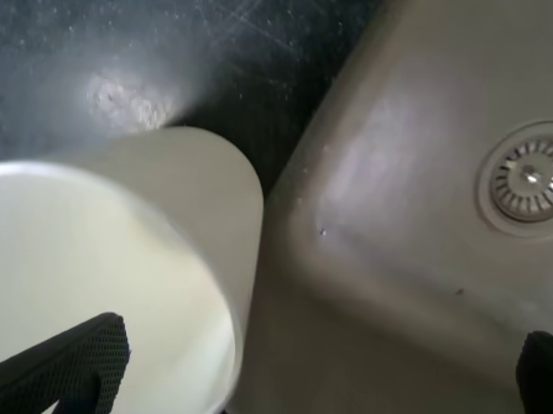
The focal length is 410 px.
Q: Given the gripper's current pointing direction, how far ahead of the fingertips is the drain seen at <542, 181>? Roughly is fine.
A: The forward distance from the fingertips along the gripper's pointing direction to the drain seen at <542, 181> is 26 centimetres.
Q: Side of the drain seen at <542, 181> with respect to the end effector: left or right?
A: The side of the gripper that the drain seen at <542, 181> is on is the right.
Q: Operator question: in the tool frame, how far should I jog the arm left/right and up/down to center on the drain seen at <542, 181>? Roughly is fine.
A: The in-plane displacement from the gripper axis to the drain seen at <542, 181> amounts to 19 centimetres right and 8 centimetres down.
